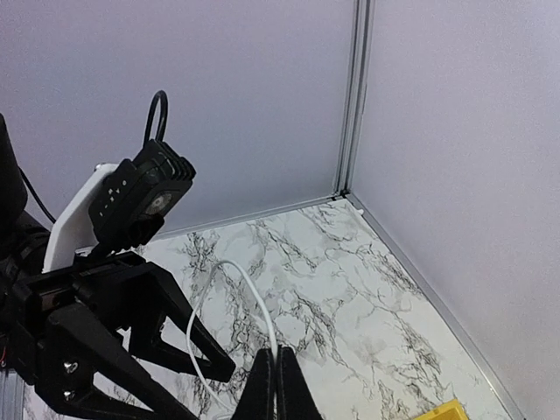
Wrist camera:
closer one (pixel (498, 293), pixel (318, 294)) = Pixel (498, 293).
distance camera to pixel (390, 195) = 58.9 cm.
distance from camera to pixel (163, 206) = 14.5 cm.
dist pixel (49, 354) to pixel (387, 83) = 61.0 cm.
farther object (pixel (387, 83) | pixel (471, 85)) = Pixel (387, 83).
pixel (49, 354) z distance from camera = 9.8 cm.
